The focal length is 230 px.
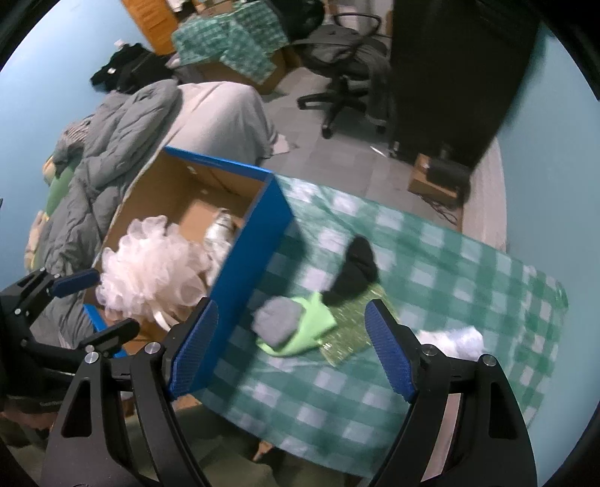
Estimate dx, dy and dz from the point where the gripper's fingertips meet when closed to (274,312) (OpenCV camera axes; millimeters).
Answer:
(-20, 48, 141)

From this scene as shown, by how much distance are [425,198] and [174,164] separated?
1.098 m

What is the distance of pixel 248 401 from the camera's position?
10.76 inches

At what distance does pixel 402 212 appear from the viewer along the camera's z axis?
0.313 metres

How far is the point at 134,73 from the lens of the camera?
1084mm

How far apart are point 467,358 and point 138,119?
1281mm

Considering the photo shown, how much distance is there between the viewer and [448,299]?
259 mm

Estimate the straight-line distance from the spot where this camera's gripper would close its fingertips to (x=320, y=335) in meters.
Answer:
0.166

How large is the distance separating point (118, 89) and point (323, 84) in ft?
5.342

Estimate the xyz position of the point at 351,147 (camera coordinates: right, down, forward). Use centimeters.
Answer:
(34.4, -53.4, 119.6)

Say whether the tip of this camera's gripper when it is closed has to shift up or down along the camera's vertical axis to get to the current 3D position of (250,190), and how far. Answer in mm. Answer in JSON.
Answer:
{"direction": "up", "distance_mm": 112}

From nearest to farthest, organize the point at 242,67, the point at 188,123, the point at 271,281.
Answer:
1. the point at 271,281
2. the point at 188,123
3. the point at 242,67

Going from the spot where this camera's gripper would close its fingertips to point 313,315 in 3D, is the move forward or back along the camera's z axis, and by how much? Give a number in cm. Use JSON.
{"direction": "forward", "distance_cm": 14.1}

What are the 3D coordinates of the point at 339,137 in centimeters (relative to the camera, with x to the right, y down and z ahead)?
(28.7, -61.4, 123.6)

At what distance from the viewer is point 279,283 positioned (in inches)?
12.68

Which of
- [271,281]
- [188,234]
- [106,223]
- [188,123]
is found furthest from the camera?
[188,123]

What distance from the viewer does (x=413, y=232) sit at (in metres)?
0.299

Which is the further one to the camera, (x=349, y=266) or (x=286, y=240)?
(x=286, y=240)

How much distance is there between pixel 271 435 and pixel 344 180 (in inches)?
44.07

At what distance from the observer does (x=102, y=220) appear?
775 mm

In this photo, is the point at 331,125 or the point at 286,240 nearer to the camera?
the point at 286,240

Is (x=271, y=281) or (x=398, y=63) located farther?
(x=398, y=63)

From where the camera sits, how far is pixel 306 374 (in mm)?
273

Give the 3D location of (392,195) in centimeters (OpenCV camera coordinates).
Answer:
(51.1, -23.6, 105.7)

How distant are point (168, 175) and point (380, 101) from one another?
104.2 centimetres

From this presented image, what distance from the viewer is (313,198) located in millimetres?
351

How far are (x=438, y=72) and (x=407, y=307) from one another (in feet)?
2.651
